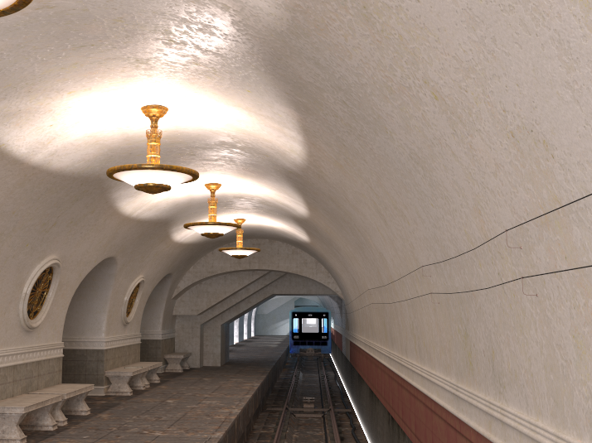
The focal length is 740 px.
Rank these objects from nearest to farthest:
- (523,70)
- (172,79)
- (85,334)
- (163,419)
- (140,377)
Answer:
(523,70)
(172,79)
(163,419)
(85,334)
(140,377)

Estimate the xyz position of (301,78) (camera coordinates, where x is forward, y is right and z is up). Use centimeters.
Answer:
(553, 4, 107)

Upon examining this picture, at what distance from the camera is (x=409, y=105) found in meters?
4.18

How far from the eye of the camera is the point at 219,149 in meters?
9.97

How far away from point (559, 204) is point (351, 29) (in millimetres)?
1601

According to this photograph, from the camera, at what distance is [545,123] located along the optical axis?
8.96 feet

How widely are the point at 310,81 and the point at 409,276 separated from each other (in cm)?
278

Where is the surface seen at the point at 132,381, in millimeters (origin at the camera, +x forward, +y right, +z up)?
(16716, -3776, -3693)

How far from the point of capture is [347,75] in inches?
186

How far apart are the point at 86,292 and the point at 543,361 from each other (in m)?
13.2

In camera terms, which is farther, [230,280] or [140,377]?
[230,280]

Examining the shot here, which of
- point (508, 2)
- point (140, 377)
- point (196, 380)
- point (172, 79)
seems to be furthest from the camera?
point (196, 380)

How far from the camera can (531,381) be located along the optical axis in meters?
3.87

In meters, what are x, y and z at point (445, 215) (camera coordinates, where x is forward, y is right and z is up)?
(4.86, 0.97, 0.04)

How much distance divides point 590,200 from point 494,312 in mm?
1888

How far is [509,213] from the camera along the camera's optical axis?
356 cm

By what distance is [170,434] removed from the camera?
1060cm

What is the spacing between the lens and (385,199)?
6.65 meters

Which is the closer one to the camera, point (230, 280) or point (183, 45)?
point (183, 45)

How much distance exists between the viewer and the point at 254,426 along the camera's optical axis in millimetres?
18039

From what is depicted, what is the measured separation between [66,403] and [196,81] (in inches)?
304

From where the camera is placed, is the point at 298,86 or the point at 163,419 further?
the point at 163,419

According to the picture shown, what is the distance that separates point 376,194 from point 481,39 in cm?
402
